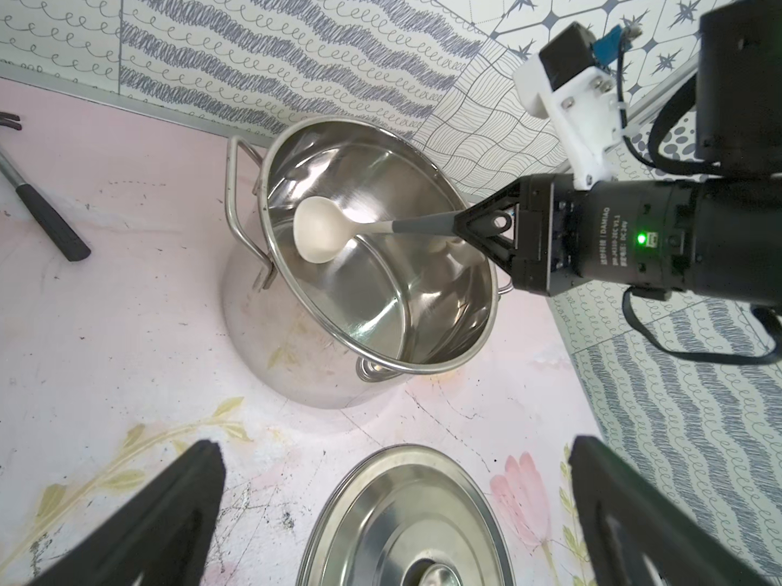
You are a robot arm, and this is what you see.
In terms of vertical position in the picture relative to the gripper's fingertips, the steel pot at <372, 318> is further up.
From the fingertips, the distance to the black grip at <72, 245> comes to 38.6 centimeters.
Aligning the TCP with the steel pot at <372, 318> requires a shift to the left.
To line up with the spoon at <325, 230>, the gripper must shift left.
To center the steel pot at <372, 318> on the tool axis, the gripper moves 3.2 centimeters left and 20.8 centimeters down.
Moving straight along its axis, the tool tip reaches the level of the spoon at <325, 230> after 36.6 centimeters.
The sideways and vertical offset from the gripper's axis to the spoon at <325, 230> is 9.0 centimeters left and 9.9 centimeters down.
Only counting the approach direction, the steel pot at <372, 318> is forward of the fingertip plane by 33.9 centimeters.
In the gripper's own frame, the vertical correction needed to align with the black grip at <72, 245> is 5.8 centimeters down.
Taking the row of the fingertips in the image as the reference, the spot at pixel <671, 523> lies below it.
